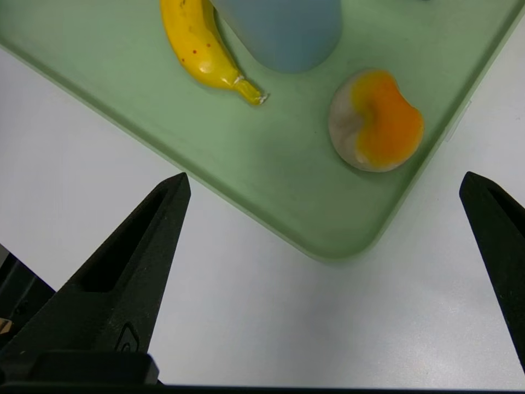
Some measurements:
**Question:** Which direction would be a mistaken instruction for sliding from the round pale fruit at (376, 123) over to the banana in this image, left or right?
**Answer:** right

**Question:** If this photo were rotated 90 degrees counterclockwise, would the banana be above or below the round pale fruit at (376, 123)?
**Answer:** below

